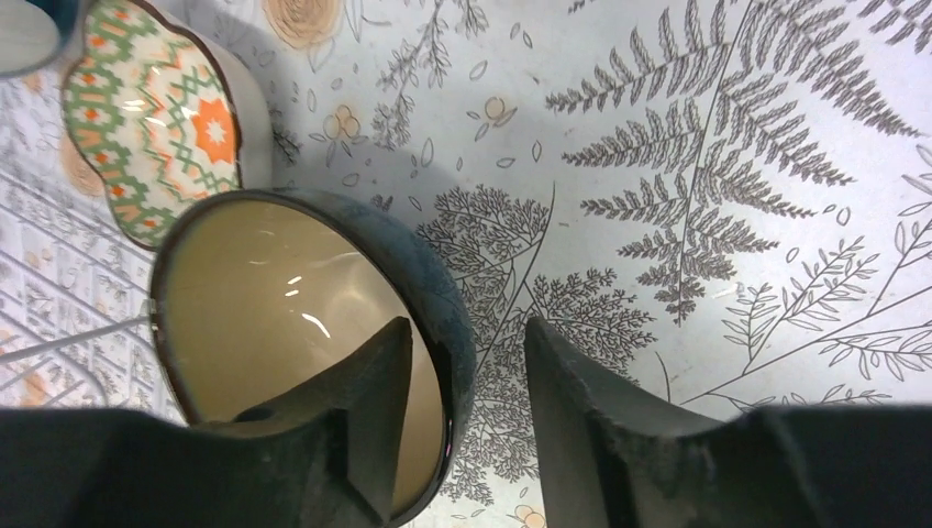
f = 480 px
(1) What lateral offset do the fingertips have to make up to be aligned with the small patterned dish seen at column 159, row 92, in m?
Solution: Left: 0.127 m
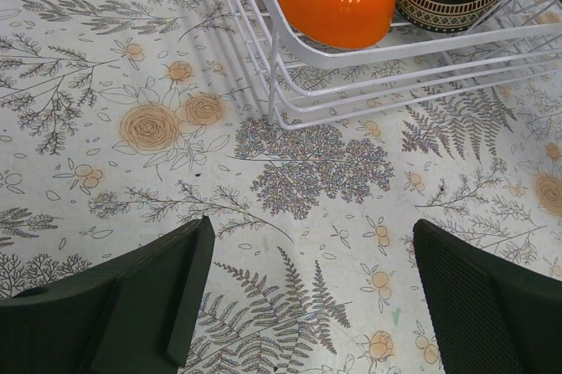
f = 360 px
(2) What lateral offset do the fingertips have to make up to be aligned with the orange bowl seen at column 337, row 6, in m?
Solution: Right: 0.019 m
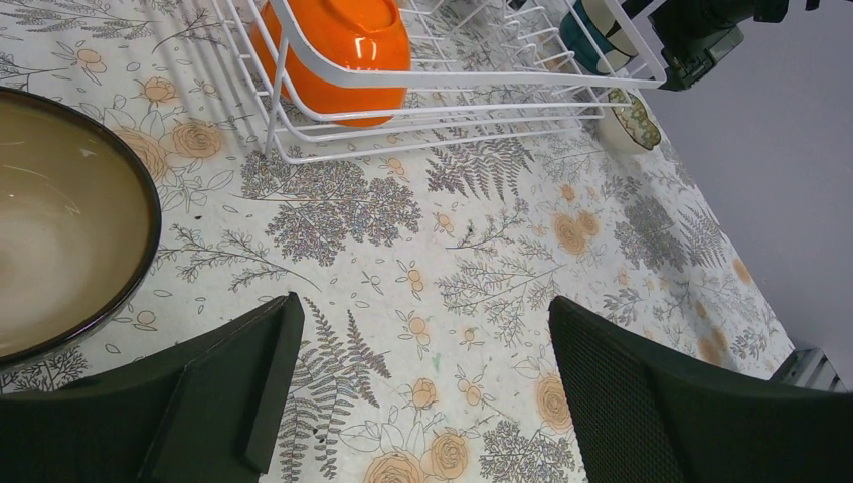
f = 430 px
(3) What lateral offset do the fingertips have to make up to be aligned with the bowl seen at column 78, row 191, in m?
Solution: Left: 0.155 m
